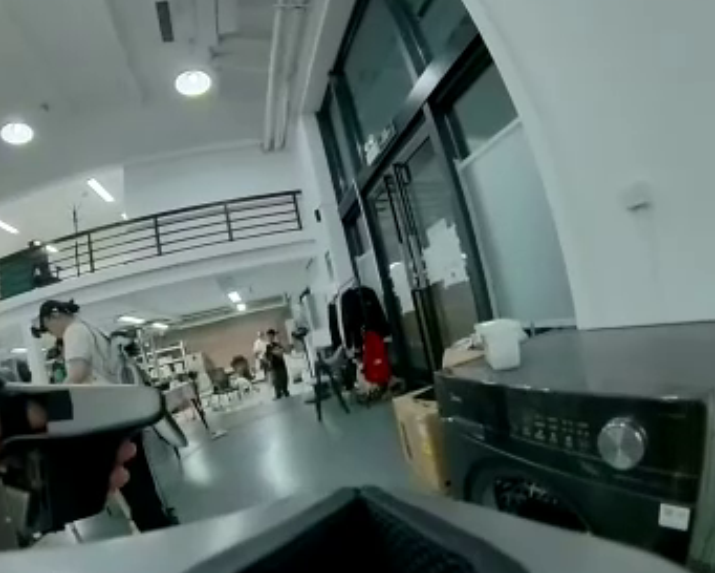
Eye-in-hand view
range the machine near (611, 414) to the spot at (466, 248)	206 cm
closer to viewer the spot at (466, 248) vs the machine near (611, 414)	The machine near (611, 414)
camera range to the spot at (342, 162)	456 cm
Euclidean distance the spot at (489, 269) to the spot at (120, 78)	536 cm
